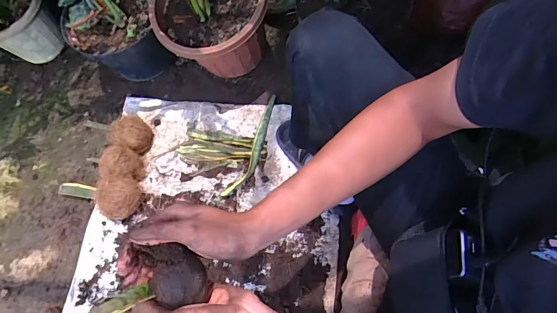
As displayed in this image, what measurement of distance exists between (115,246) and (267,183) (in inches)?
16.14

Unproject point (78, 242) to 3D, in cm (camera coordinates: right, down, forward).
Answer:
(-50.8, 21.9, 90.4)

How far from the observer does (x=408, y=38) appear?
3.025 ft

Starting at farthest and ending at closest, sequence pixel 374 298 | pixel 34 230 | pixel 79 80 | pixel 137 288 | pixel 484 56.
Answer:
pixel 79 80 > pixel 34 230 > pixel 374 298 > pixel 137 288 > pixel 484 56

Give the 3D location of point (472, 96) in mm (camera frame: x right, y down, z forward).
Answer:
(170, -53, 311)

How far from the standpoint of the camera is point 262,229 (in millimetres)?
365

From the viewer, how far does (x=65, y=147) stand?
100.8cm

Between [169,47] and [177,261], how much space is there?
2.115 ft

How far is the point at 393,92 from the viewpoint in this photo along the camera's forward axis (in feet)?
1.342

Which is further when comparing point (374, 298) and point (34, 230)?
point (34, 230)

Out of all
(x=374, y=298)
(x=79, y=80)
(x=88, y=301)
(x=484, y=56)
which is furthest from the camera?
(x=79, y=80)

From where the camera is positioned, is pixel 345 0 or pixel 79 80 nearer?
pixel 345 0

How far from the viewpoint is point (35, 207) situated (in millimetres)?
952

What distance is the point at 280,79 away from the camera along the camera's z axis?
101.7cm

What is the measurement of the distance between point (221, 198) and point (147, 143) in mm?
261

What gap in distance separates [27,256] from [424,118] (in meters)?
0.992

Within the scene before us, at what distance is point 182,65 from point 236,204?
18.87 inches

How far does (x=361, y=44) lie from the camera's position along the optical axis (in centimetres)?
45.5

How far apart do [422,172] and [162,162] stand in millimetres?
687

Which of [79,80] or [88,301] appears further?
[79,80]

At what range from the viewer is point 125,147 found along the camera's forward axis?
0.904m

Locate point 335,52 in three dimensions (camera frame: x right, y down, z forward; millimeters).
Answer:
(71, -130, 443)

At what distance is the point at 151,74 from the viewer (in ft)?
3.440
